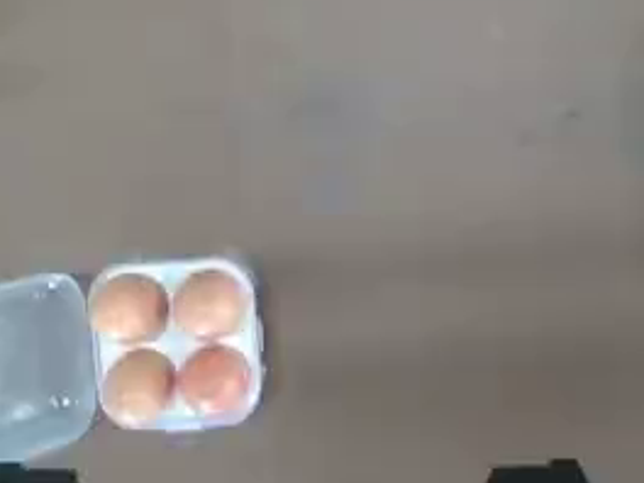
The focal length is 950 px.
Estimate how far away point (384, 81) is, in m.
0.59
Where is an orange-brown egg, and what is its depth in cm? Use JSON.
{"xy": [137, 384], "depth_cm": 55.8}
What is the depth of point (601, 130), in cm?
58.2
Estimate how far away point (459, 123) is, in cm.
58.8
